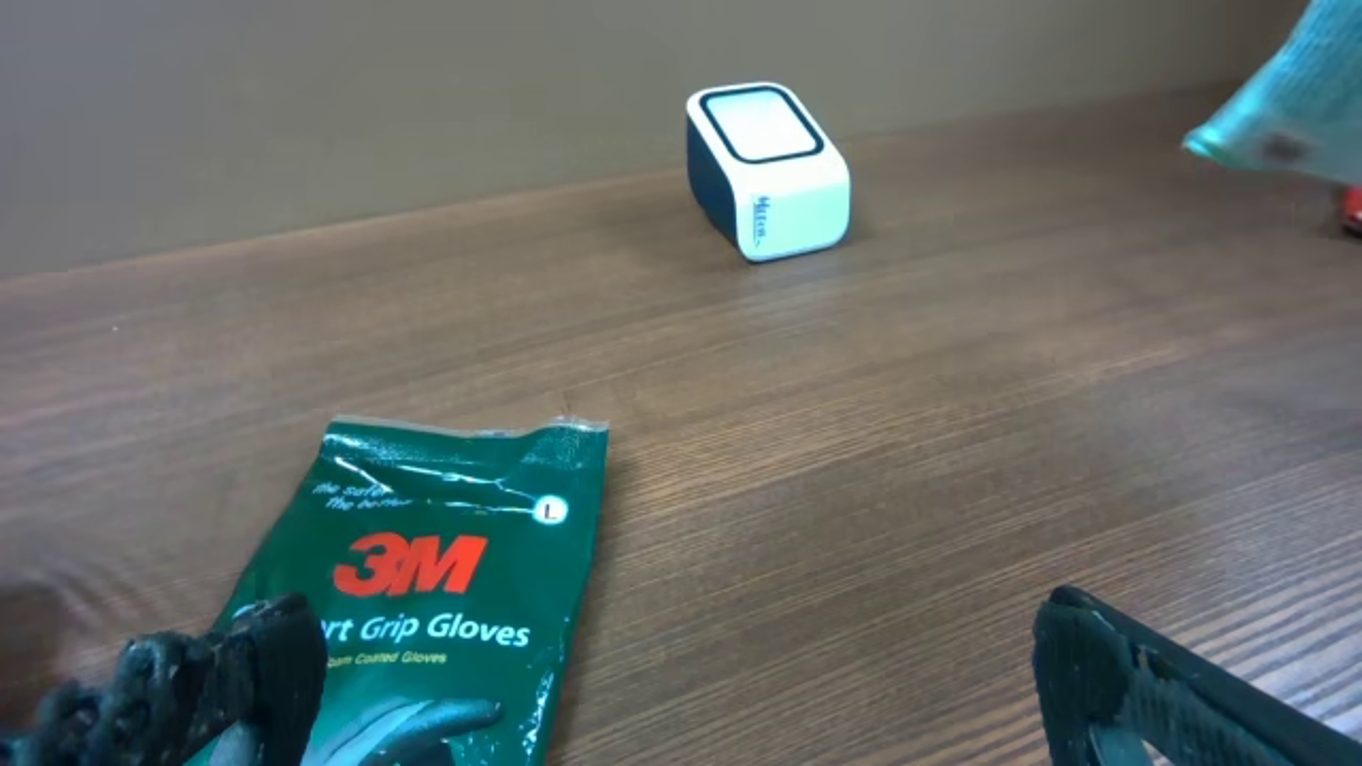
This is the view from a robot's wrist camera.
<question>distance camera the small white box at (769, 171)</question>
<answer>Roughly 46.1cm from the viewpoint.</answer>
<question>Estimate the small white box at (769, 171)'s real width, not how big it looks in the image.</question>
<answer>About 11.4cm, judging by the image.</answer>
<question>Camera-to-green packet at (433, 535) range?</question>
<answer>It's 28.0cm away.</answer>
